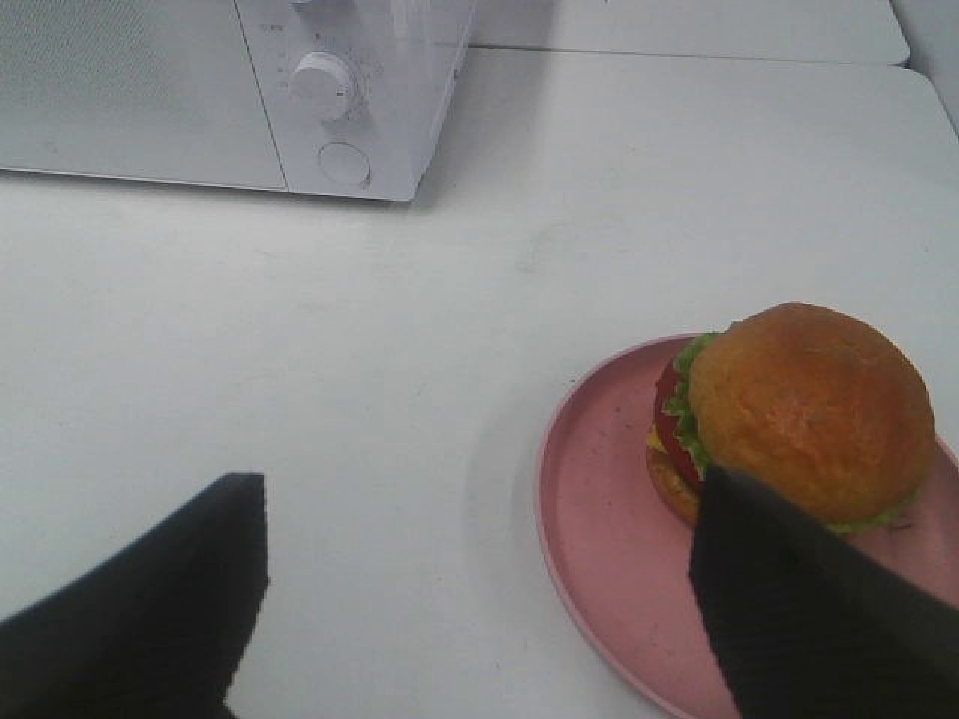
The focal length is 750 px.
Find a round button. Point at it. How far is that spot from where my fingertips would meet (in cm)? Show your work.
Where the fingertips would meet: pixel (480, 524), depth ≈ 12.0 cm
Round button: pixel (345, 164), depth ≈ 51.1 cm
Forward = object depth − fingertip depth = 51.1 − 12.0 = 39.1 cm
Right of the fingertips ≈ -9.2 cm
Down from the fingertips ≈ -14.5 cm
Straight-line distance = √(forward² + right² + down²) = √(39.1² + (-9.2)² + (-14.5)²) = 42.7 cm
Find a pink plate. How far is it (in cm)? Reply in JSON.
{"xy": [615, 542], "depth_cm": 37.5}
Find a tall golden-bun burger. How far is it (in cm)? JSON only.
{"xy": [797, 397], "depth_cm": 29.7}
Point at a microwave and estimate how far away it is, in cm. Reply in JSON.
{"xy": [307, 96], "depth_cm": 45.5}
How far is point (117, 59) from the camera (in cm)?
48.0
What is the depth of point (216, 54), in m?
0.465
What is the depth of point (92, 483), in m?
0.408
